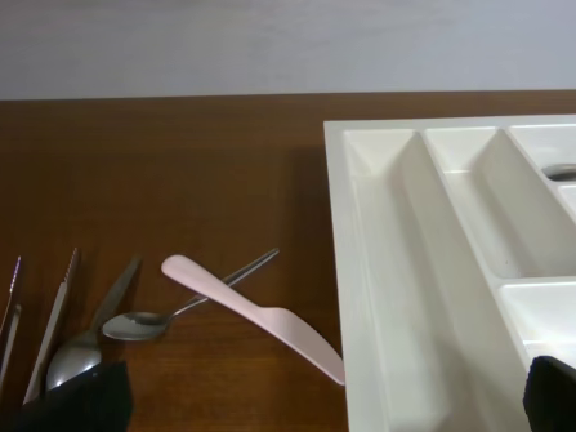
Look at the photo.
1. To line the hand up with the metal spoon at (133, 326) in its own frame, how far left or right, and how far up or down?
13.2 centimetres to the left and 10.7 centimetres down
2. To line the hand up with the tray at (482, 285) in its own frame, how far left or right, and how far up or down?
9.5 centimetres to the right and 7.2 centimetres down
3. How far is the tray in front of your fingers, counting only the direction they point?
14.9 centimetres
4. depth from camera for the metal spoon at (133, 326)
27.9 centimetres
